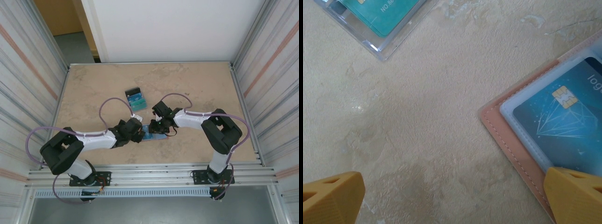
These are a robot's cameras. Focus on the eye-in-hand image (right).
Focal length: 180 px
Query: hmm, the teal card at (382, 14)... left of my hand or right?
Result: Left
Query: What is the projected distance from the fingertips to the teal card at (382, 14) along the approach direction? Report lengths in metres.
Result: Around 0.08 m
